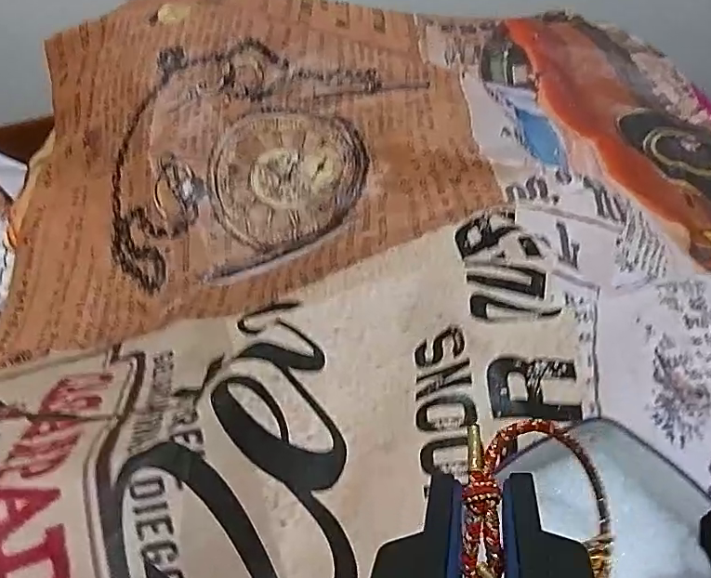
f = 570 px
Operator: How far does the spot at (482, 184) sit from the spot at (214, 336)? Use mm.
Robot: 206 millimetres
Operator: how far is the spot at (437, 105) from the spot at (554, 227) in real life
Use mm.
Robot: 189 millimetres
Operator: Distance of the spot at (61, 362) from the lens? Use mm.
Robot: 346 millimetres
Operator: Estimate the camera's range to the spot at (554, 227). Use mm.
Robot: 328 millimetres
